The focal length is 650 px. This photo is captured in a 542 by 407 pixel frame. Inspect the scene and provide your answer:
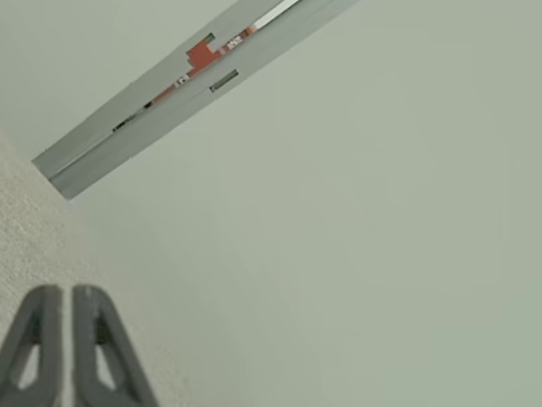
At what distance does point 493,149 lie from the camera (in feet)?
2.950

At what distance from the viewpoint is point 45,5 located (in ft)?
2.317

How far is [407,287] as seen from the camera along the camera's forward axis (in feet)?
3.200

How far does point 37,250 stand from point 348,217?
584 millimetres

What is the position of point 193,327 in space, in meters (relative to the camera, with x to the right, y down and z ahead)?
(-0.105, 0.177, 0.945)

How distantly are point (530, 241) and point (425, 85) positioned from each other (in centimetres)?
27.1

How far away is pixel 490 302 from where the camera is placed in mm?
1012

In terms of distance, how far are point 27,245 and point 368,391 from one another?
79.9 centimetres

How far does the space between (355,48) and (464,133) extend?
0.175 m

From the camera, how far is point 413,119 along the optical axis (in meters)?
0.860

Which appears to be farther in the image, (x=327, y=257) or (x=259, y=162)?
(x=327, y=257)

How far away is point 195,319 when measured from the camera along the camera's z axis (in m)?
0.943

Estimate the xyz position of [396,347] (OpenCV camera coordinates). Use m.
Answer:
(0.174, 0.209, 1.024)

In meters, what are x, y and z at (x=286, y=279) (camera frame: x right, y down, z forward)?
(0.020, 0.104, 0.936)

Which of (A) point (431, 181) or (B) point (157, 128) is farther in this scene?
(A) point (431, 181)

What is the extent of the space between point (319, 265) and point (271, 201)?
0.121 meters

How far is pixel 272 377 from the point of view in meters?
1.017

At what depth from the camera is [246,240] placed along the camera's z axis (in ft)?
2.940

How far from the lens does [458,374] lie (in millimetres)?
1068

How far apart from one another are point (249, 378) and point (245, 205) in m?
0.298
